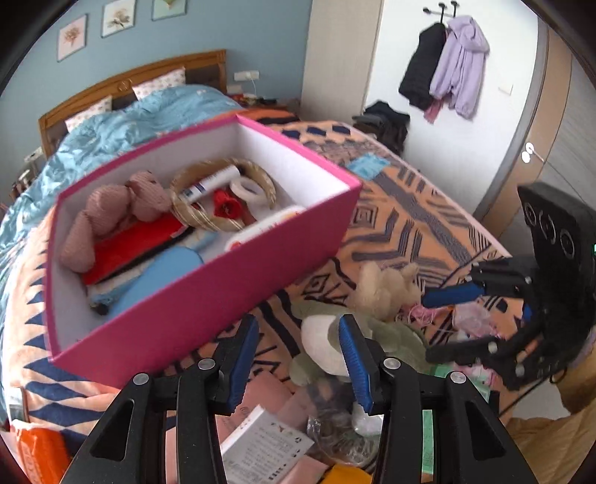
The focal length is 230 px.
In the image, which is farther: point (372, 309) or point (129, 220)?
point (129, 220)

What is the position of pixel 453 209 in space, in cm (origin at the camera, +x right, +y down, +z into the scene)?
(32.9, -11.2, 40.3)

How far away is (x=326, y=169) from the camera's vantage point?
0.21 m

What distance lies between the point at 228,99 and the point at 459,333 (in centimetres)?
162.9

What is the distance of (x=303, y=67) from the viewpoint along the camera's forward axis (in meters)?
1.82

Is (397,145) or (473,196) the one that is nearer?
(473,196)

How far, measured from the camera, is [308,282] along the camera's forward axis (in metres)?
0.25

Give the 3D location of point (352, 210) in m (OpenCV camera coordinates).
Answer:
(0.052, -0.051, 0.216)

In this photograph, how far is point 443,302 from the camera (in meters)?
0.16

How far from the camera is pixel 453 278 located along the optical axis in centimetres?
29.0

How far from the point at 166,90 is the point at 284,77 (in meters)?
1.30

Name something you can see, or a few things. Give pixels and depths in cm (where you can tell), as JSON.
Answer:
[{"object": "blue quilt", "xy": [111, 126]}, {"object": "woven ring", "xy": [223, 193]}, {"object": "knitted bear", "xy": [123, 209], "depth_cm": 21.2}, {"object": "wall", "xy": [504, 59]}, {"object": "pink box", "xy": [208, 282], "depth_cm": 13.9}, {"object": "patterned bed cover", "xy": [402, 223], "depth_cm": 34.6}]

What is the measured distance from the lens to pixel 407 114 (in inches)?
50.74

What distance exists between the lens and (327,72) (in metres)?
1.64

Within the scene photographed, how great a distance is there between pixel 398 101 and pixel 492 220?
108.5 cm

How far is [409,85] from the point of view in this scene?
41.16 inches

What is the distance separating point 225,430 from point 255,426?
50 mm

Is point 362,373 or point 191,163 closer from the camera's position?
point 362,373
